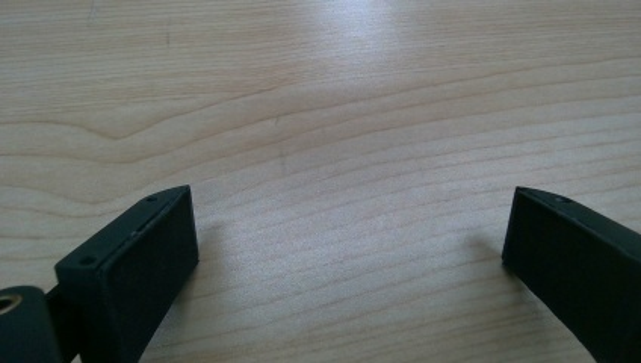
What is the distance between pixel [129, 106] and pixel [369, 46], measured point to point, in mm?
97
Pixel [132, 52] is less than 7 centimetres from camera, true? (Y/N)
N
